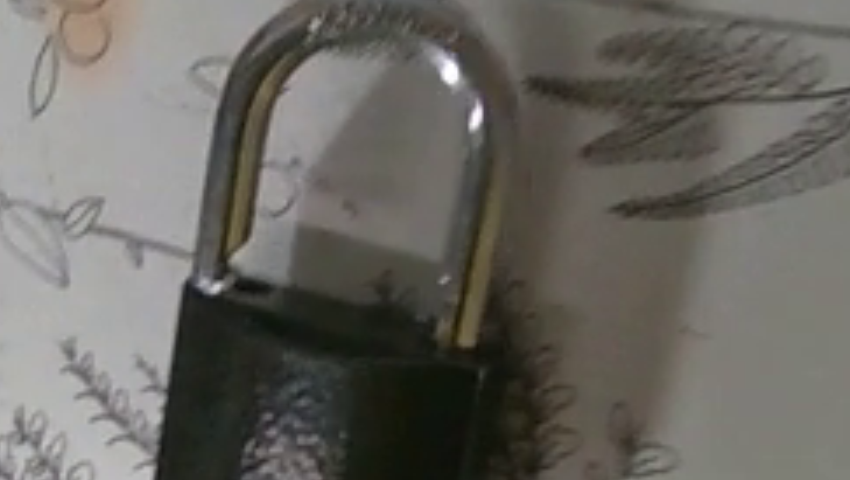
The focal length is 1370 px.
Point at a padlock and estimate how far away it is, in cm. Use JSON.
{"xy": [334, 422], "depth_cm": 12.1}
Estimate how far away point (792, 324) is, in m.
0.12
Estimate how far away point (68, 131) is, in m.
0.15
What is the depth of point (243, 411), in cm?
12.6
